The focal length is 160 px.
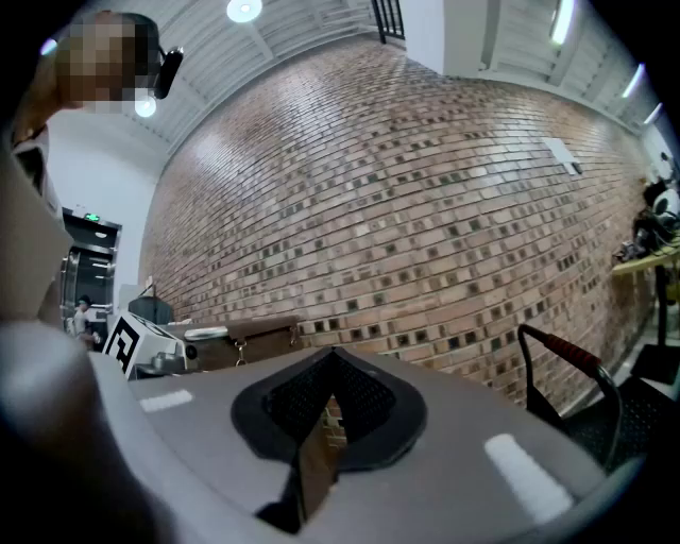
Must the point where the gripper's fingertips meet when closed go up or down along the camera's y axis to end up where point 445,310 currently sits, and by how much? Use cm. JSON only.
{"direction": "down", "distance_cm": 12.0}

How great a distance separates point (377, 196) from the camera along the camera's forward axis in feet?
2.317

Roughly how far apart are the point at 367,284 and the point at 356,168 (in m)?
0.597

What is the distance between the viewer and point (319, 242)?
2.487 feet

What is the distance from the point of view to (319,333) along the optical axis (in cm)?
70.0

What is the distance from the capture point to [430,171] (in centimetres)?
65.1

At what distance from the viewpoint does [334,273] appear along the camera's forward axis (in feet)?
2.347

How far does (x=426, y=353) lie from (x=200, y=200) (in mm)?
2115

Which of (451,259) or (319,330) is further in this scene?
(319,330)

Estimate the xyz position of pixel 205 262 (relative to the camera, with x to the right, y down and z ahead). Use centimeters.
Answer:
(-102.7, -4.0, 104.1)

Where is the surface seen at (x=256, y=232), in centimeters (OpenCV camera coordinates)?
(-49.0, -21.7, 89.6)

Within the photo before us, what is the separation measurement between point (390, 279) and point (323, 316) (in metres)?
0.333

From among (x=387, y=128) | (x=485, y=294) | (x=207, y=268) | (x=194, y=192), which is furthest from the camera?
(x=194, y=192)

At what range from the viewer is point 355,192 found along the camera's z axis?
74.1 centimetres

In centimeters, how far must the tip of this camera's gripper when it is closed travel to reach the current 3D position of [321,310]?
62.4

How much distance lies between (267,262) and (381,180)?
733 mm

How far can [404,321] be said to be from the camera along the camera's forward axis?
0.611 meters

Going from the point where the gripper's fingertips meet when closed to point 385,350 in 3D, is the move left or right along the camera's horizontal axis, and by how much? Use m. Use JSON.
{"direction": "right", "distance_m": 0.202}

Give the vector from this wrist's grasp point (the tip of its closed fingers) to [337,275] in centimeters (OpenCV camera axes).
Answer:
(0.4, -1.9, 60.3)

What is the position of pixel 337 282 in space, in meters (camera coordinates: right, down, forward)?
(-0.003, 0.062, 0.706)

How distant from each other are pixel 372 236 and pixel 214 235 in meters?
1.167

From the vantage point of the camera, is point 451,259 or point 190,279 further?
point 190,279

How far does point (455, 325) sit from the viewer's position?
0.549m

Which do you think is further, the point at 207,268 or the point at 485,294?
the point at 207,268

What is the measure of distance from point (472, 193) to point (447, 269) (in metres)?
0.395

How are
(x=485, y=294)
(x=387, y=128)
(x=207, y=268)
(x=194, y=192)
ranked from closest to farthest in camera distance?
1. (x=485, y=294)
2. (x=387, y=128)
3. (x=207, y=268)
4. (x=194, y=192)

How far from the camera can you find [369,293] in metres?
0.662
